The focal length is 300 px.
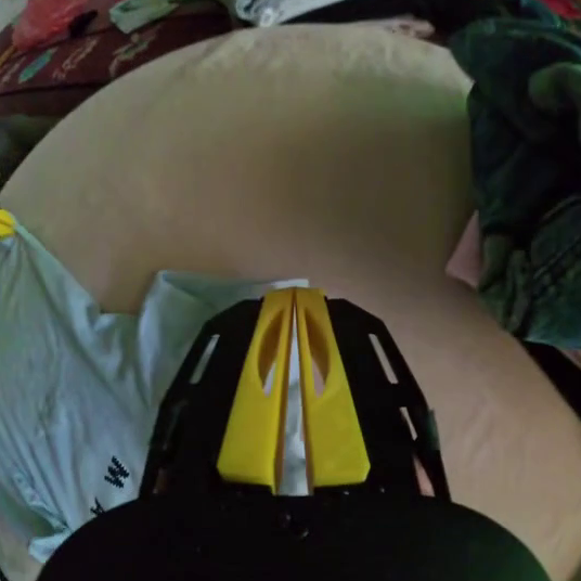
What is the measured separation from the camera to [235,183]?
289 millimetres

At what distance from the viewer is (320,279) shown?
253 millimetres

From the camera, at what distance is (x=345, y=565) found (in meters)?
0.037

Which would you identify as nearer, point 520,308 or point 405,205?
point 520,308

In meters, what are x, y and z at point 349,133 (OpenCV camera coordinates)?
(0.061, -0.162, 0.287)

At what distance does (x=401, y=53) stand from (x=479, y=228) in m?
0.294

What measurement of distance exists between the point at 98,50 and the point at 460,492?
3.520 ft

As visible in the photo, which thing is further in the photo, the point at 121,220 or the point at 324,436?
the point at 121,220

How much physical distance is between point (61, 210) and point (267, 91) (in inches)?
11.88

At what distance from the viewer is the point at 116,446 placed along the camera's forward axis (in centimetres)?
23.8

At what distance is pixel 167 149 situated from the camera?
316 mm

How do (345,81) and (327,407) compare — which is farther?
(345,81)

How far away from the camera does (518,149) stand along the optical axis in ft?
0.559

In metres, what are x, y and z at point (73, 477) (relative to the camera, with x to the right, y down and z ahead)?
(-0.230, 0.196, 0.234)

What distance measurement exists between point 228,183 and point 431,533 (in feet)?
1.000

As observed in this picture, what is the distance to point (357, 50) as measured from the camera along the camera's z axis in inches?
12.69

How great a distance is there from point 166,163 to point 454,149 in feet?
1.027

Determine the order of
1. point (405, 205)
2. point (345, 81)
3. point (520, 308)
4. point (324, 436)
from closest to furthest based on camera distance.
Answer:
point (324, 436), point (520, 308), point (405, 205), point (345, 81)

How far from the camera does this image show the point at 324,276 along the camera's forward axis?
0.253 metres

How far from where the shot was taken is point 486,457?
0.646 ft

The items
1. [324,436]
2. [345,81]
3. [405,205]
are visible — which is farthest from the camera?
[345,81]

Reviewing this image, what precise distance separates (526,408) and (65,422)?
0.445 m

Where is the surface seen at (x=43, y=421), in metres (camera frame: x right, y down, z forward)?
(-0.277, 0.145, 0.254)
